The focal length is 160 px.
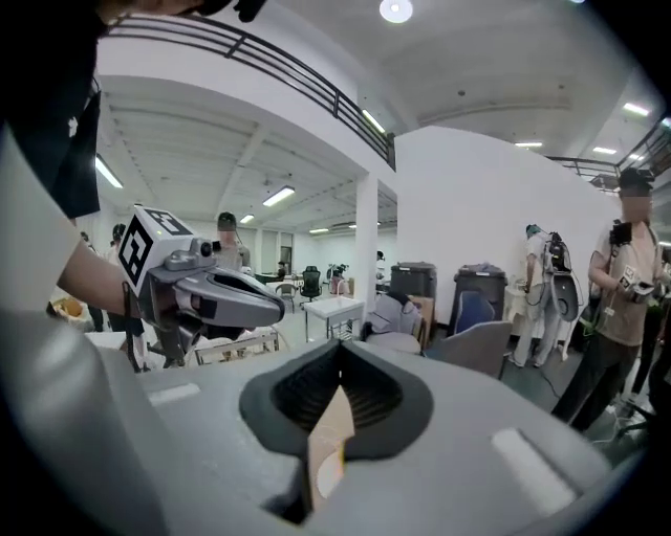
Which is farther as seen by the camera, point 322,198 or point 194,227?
point 194,227

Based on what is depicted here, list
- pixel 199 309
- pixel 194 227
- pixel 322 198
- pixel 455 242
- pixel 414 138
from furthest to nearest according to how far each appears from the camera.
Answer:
1. pixel 194 227
2. pixel 322 198
3. pixel 414 138
4. pixel 455 242
5. pixel 199 309

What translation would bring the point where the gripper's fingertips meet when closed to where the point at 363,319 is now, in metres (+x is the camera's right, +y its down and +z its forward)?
(0.325, 0.732, 2.051)

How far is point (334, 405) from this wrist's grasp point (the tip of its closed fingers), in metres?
0.478

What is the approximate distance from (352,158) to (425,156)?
1563 millimetres

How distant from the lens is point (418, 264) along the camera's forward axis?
197.9 cm

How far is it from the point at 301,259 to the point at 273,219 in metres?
1.708

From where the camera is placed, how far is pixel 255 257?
211.24 inches

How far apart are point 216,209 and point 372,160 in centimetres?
476.1

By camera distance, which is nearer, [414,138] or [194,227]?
[414,138]

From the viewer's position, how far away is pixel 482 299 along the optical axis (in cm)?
119.3

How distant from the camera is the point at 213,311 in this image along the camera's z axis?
0.114m

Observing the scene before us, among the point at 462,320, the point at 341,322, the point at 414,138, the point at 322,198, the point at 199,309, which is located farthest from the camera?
the point at 322,198

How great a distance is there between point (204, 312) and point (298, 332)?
9.063ft

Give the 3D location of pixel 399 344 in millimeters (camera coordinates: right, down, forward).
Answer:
(466, 637, 1129)

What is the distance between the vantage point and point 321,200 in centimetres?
348.1

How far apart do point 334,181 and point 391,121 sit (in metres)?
4.248

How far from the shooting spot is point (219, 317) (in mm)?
117

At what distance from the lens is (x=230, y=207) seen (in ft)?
13.050

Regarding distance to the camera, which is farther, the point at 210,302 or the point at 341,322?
the point at 341,322

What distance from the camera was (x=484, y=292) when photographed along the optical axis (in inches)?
50.21

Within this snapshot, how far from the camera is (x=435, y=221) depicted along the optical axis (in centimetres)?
229.2

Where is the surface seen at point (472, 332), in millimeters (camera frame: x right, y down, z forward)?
(628, 326, 594)

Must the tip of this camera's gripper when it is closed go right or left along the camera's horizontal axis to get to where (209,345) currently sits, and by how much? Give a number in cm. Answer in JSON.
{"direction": "left", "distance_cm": 90.0}

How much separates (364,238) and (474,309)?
1.531 meters

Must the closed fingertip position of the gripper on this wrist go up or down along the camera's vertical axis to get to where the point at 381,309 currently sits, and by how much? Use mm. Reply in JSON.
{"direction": "down", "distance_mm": 372}

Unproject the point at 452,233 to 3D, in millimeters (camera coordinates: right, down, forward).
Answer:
(1717, -470, 2127)
